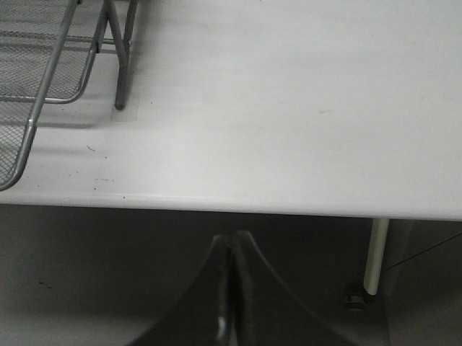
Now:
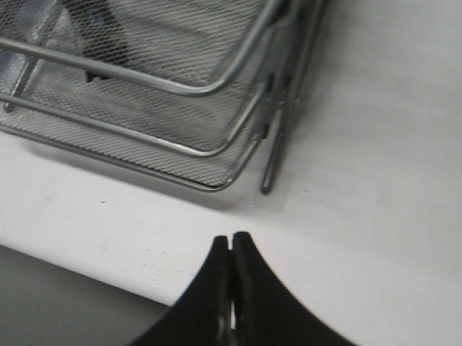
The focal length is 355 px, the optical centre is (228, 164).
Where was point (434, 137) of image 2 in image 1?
[232, 53]
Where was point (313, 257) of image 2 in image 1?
[162, 142]
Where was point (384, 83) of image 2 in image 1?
[194, 26]
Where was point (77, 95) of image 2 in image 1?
out of view
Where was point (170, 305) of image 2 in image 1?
[56, 200]
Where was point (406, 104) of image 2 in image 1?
[211, 37]
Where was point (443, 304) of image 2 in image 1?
[253, 148]
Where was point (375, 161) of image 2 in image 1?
[196, 75]
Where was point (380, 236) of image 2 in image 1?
[206, 119]
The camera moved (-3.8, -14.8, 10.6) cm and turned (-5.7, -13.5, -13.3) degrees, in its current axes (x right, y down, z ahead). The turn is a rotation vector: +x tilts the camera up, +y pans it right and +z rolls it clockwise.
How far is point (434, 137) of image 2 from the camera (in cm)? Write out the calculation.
In image 1: (232, 53)
Lens distortion: small
Corrected for the turn = (232, 53) rotated by (5.7, 13.5, 13.3) degrees = (351, 22)
Shift in y = 22 - 137 = -115 px
Pixels from centre = 22 - 164 = -142 px
Depth = (focal length * move down - pixels from centre * move ahead) / shift = (355 * (-14.8) - (-142) * 10.6) / (-115) = (-5254 - (-1505.2)) / (-115) = -3748.8 / (-115) = 32.6 cm
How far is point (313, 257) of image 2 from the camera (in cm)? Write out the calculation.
In image 1: (162, 142)
Lens distortion: small
Corrected for the turn = (162, 142) rotated by (5.7, 13.5, 13.3) degrees = (256, 102)
Shift in y = 102 - 257 = -155 px
Pixels from centre = 102 - 164 = -62 px
Depth = (focal length * move down - pixels from centre * move ahead) / shift = (355 * (-14.8) - (-62) * 10.6) / (-155) = (-5254 - (-657.2)) / (-155) = -4596.8 / (-155) = 29.7 cm
